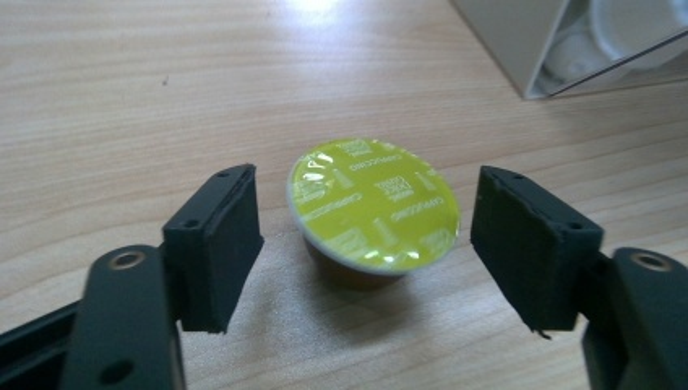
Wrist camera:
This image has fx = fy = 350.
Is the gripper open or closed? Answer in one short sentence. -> The gripper is open.
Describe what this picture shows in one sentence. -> A coffee capsule with a shiny yellow-green lid sits on a light wooden surface between two black gripper fingers, with part of a pale box holding white items in the top right corner.
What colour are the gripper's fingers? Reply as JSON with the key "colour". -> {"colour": "black"}
I'd like to know the width of the yellow-green foil-topped capsule @ x=374, y=202. Measure in centimetres. Number only. -> 4.1
